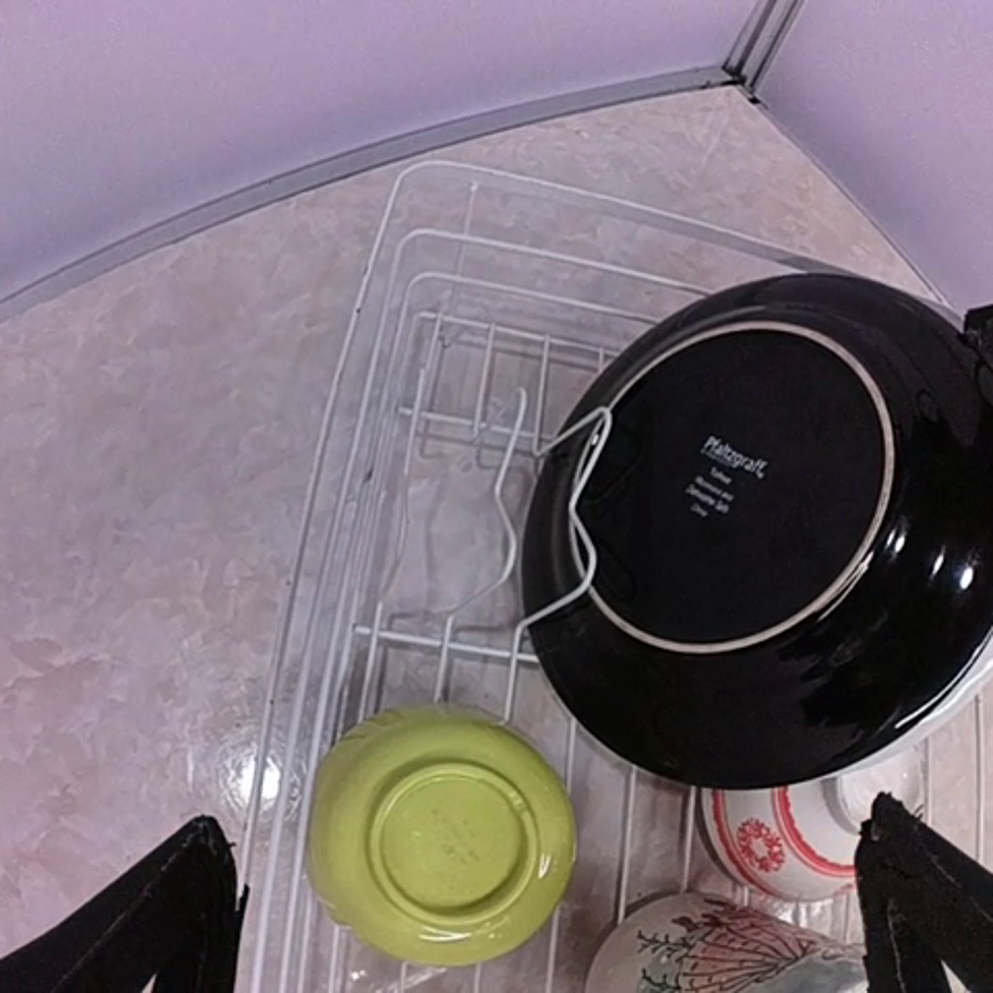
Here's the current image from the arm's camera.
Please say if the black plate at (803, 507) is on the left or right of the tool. Right
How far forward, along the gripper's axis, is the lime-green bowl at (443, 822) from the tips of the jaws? Roughly 3.9 inches
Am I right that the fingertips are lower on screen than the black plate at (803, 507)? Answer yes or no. Yes
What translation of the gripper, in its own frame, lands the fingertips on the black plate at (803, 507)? 3.6 inches to the right, then 0.9 inches down, then 6.0 inches forward
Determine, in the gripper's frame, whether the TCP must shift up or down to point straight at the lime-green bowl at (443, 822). Down
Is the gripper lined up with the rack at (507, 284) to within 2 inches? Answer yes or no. Yes
